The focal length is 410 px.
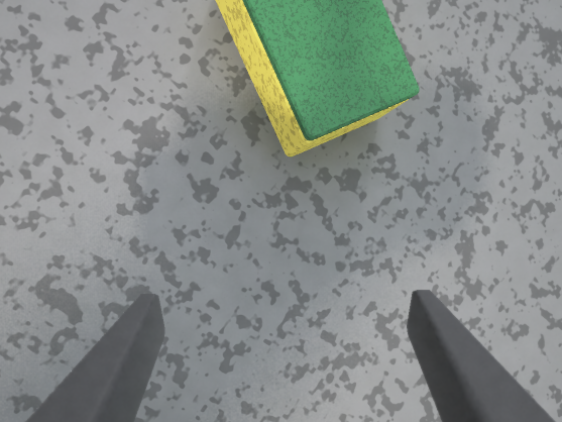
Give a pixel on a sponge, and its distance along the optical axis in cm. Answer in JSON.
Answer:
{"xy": [317, 55], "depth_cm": 17.4}

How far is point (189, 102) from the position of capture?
0.658ft

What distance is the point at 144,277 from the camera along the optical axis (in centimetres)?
19.0

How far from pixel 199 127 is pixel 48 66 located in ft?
0.232

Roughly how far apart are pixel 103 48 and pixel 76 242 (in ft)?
0.298

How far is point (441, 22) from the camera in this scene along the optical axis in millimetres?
237

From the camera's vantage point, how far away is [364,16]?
7.10 inches

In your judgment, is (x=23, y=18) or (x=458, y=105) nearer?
(x=23, y=18)

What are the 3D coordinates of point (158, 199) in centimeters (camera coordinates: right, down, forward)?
(-5.8, -0.5, 19.4)

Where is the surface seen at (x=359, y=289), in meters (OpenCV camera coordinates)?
(0.042, 0.041, 0.214)

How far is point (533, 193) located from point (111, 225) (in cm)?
23.6

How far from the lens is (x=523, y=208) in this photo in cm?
24.1

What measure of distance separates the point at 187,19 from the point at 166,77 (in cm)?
3.1

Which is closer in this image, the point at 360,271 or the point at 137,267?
the point at 137,267

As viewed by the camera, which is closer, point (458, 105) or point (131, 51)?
point (131, 51)

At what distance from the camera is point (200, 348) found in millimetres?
193

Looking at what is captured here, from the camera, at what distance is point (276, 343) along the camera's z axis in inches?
7.93

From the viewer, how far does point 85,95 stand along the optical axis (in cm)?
19.0
